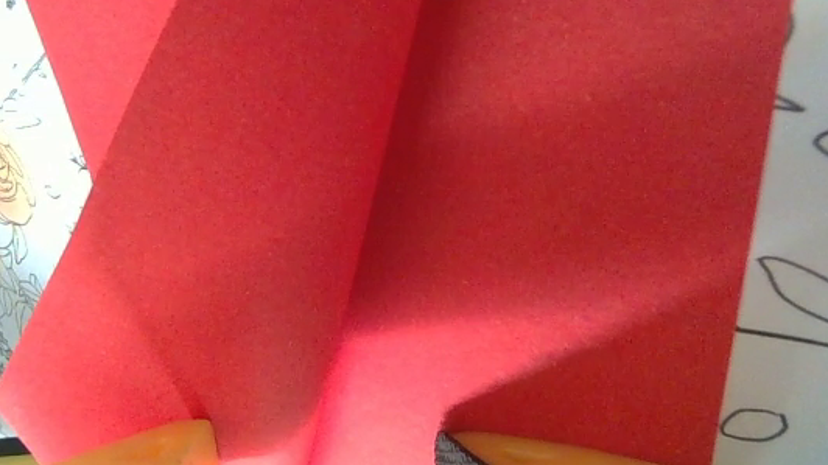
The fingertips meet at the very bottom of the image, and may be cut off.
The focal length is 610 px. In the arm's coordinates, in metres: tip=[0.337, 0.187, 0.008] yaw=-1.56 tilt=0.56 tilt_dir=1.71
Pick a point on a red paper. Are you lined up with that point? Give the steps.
Red paper: pixel (542, 286)
Going straight down, the gripper lands at: (356, 429)
Error right in the image ≈ 0.023 m
Error up in the image ≈ 0.035 m
Image right, in the arm's axes = (cos(yaw), sin(yaw)) = (cos(-1.56), sin(-1.56)) = (0.011, -1.000)
Image up, in the arm's axes = (-sin(yaw), cos(yaw)) = (1.000, 0.011)
Move = error right · image right + error up · image up = 0.023 · (0.011, -1.000) + 0.035 · (1.000, 0.011) = (0.035, -0.023) m
Goal = tip + move = (0.337, 0.187) + (0.035, -0.023) = (0.372, 0.164) m
Length of the move = √(0.035² + (-0.023)²) = 0.042 m
Lined up (within 0.02 m)? 0.042 ≥ 0.02, so no
